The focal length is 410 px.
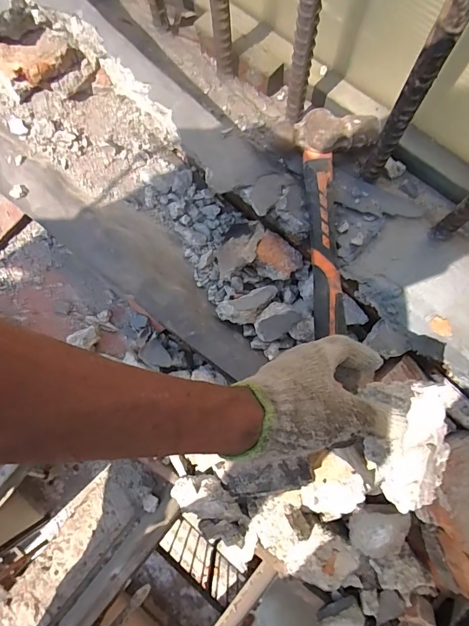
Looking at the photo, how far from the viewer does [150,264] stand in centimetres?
49.7

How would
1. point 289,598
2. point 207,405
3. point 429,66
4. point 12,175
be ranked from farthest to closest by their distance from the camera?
point 289,598 > point 12,175 > point 429,66 > point 207,405

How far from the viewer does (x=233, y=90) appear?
0.501 metres

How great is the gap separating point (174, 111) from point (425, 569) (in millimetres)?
712

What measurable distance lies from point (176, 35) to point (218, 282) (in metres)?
0.324

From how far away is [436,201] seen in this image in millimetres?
484

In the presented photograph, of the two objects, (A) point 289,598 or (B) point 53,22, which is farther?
(A) point 289,598

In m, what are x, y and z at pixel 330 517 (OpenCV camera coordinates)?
(0.138, 0.292, 0.580)

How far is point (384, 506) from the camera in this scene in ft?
1.821

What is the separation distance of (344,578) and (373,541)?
0.085m

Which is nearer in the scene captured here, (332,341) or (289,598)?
(332,341)

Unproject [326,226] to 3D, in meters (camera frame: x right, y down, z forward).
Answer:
(0.102, -0.096, 0.449)

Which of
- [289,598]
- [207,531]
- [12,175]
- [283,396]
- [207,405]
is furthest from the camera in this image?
[289,598]

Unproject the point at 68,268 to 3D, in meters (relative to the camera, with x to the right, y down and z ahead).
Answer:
(-0.216, -0.057, 0.527)

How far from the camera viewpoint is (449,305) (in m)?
0.459

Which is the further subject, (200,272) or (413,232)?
(200,272)

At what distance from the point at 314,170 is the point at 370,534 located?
492 mm

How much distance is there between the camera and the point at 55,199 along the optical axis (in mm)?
465

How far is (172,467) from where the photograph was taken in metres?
0.549

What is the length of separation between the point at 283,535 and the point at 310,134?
494 mm

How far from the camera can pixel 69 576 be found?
702 mm

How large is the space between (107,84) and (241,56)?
16.5 centimetres

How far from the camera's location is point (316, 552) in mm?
584
